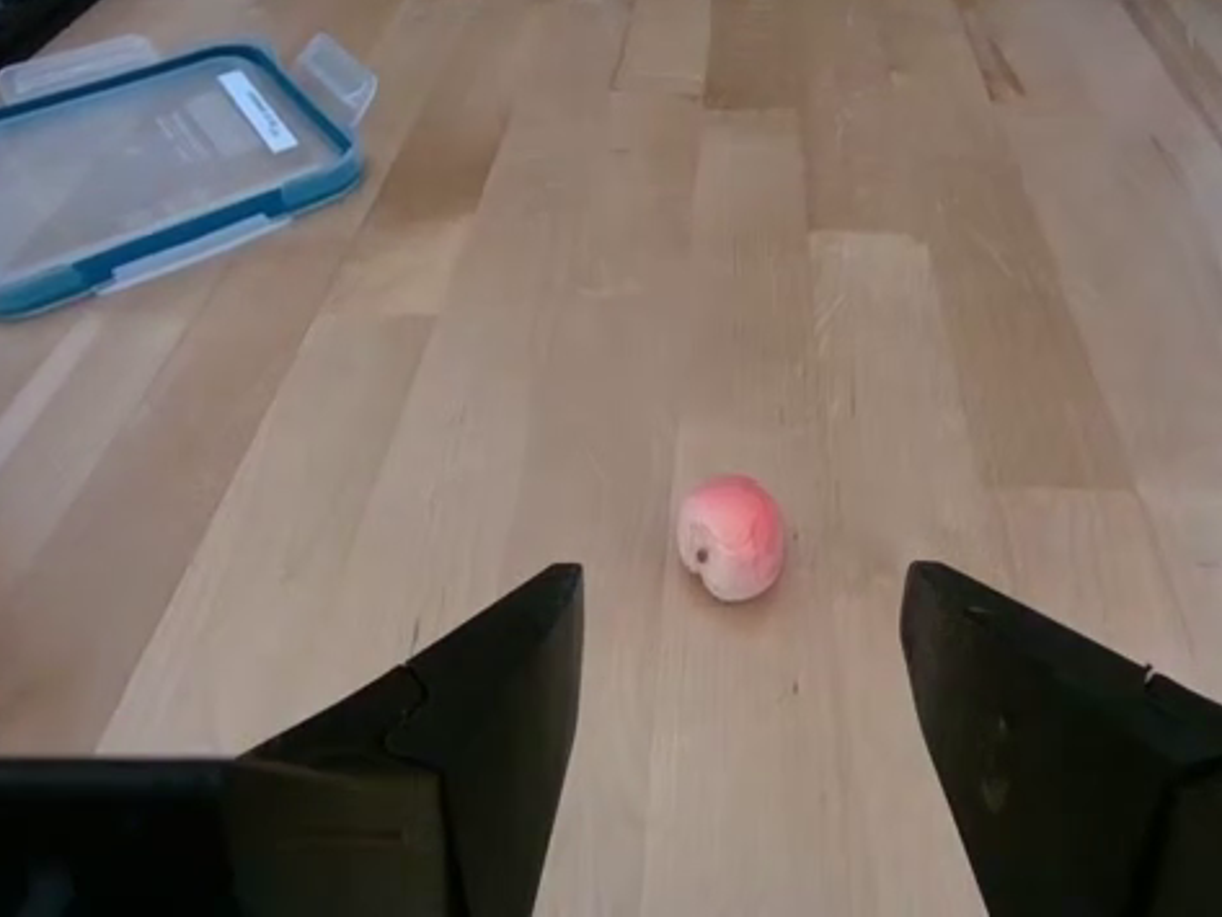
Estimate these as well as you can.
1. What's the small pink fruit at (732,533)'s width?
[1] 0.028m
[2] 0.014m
1
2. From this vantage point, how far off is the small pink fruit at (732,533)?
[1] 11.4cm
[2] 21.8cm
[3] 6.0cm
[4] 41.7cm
2
